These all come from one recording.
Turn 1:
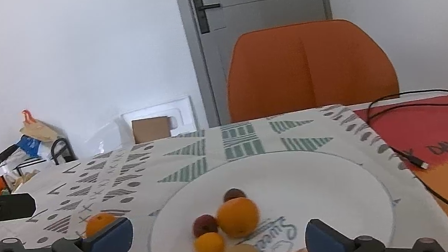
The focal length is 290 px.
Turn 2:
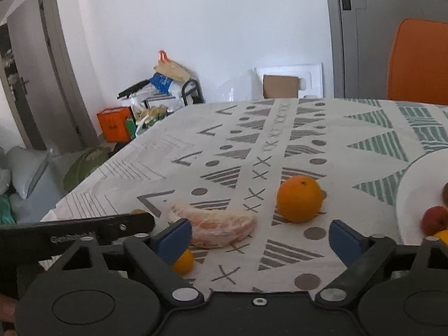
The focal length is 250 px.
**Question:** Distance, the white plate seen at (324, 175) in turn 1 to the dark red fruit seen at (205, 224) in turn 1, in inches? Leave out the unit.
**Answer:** 5.1

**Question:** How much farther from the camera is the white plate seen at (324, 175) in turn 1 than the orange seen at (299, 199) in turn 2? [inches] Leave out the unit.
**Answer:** 2.7

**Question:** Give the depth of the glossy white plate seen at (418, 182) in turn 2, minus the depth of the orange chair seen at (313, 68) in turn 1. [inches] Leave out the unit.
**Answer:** -22.2

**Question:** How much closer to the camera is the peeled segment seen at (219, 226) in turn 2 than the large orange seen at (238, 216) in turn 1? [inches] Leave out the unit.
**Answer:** 1.7

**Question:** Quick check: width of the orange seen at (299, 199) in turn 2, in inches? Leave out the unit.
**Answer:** 1.6

